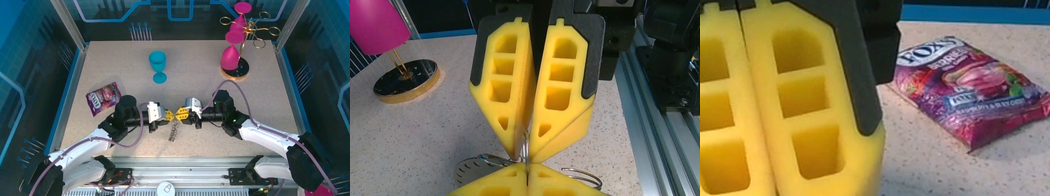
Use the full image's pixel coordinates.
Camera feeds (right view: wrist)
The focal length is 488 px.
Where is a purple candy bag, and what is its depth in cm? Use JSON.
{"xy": [972, 91], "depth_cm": 45.8}
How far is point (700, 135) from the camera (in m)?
0.102
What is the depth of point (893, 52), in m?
0.163
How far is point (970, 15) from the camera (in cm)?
68.2
